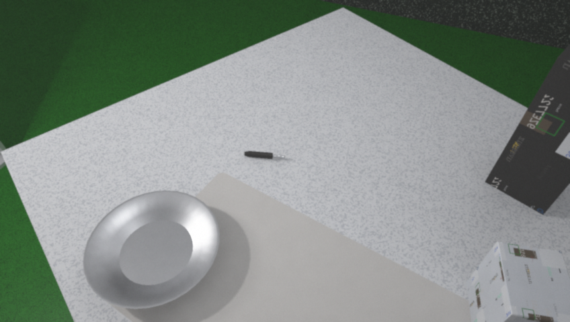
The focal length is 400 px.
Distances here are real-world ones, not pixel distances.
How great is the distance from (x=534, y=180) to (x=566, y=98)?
0.12m

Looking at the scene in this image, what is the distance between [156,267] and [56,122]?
1864mm

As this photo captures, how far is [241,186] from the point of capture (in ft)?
1.76

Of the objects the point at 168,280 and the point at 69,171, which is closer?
the point at 168,280

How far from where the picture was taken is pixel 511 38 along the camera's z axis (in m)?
2.50

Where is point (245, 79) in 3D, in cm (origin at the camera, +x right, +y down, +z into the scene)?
(-6.8, -14.2, 69.6)

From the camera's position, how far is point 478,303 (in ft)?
1.32

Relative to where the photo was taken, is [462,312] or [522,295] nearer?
[522,295]

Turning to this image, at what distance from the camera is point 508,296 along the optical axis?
0.34 metres

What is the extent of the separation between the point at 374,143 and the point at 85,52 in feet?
7.70

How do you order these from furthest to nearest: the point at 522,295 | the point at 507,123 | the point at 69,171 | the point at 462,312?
the point at 507,123
the point at 69,171
the point at 462,312
the point at 522,295

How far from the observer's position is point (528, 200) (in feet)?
1.66

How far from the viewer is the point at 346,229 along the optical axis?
1.614 ft

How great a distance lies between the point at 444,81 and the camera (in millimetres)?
690

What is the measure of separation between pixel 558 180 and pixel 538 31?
95.59 inches

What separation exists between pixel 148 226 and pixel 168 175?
8.6cm

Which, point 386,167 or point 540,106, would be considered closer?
point 540,106

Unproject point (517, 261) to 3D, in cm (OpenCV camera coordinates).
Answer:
(21.2, 9.2, 36.5)

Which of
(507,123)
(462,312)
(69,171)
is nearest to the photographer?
(462,312)

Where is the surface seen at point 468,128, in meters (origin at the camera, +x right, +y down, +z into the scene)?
(0.280, -0.050, 0.611)

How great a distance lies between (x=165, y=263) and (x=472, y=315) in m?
0.34

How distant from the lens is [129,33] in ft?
8.39

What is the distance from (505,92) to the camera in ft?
7.03
